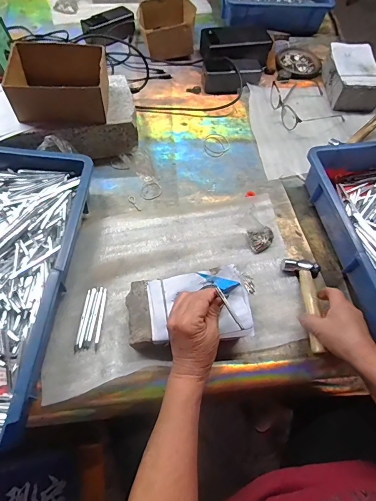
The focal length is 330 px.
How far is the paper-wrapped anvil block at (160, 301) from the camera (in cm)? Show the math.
Endpoints: (128, 324), (249, 302)
Actual size ≈ 17.5 cm
Size in the image = √((249 - 128)² + (324 - 302)²) = 123 px
Distance = focal length · actual size / size in the image = 330 · 17.5 / 123 = 47.0 cm
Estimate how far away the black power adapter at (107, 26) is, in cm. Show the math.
Endpoints: (82, 33), (134, 21)
Actual size ≈ 13.3 cm
Size in the image = √((134 - 82)² + (33 - 21)²) = 53 px
Distance = focal length · actual size / size in the image = 330 · 13.3 / 53 = 82.8 cm
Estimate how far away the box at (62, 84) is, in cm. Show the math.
Endpoints: (2, 83), (108, 83)
Actual size ≈ 17.9 cm
Size in the image = 108 - 2 = 106 px
Distance = focal length · actual size / size in the image = 330 · 17.9 / 106 = 55.7 cm
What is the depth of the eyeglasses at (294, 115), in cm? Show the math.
Endpoints: (272, 81), (344, 121)
Actual size ≈ 18.6 cm
Size in the image = √((344 - 272)² + (121 - 81)²) = 82 px
Distance = focal length · actual size / size in the image = 330 · 18.6 / 82 = 74.9 cm
